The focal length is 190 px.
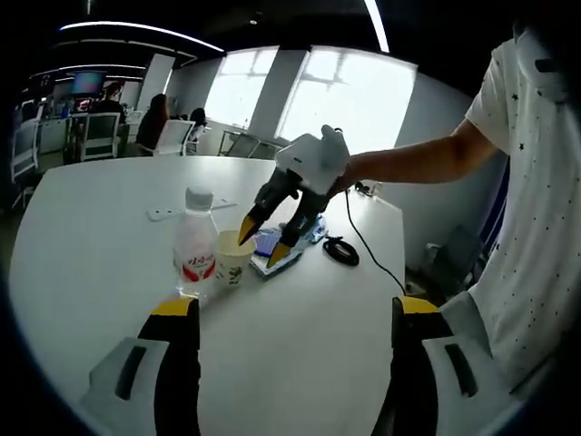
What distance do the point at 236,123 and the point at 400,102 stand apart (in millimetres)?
2862

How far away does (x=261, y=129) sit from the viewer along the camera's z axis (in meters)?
2.94

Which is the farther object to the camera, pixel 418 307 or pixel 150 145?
pixel 150 145

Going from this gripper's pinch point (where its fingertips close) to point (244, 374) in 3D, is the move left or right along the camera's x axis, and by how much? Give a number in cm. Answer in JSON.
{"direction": "left", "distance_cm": 6.0}

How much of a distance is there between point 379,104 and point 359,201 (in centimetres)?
170.1

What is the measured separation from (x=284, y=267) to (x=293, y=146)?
0.891 feet

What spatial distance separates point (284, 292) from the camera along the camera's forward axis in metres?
0.33

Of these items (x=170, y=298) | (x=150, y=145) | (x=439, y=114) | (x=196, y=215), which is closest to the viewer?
(x=196, y=215)

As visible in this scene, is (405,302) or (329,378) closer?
(405,302)

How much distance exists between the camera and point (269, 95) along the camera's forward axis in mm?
2758

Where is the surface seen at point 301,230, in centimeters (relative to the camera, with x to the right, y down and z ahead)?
(0.9, 1.9, 26.3)

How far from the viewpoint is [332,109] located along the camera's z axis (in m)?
2.40

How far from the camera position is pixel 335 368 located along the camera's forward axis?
0.21 meters

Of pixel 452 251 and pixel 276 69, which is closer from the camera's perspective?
pixel 452 251

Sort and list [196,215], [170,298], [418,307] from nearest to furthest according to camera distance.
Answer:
[418,307]
[196,215]
[170,298]

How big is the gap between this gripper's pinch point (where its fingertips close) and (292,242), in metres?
0.14

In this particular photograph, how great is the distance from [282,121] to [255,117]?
55.9cm

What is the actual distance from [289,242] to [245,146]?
4.811 feet

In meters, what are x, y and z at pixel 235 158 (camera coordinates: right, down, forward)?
(-0.421, -0.408, 1.260)

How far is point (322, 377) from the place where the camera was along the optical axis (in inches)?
7.58

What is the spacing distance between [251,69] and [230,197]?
3669mm

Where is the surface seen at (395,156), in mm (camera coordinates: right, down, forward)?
(162, -97, 269)

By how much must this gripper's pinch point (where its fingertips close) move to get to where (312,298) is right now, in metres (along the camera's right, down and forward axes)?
(0.036, 0.107, 0.218)

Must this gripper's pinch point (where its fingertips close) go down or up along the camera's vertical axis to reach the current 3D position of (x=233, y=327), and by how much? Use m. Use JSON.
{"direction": "down", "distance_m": 0.108}

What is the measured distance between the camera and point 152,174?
22.47 inches

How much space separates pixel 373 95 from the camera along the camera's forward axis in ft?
6.78

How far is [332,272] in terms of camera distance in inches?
17.42
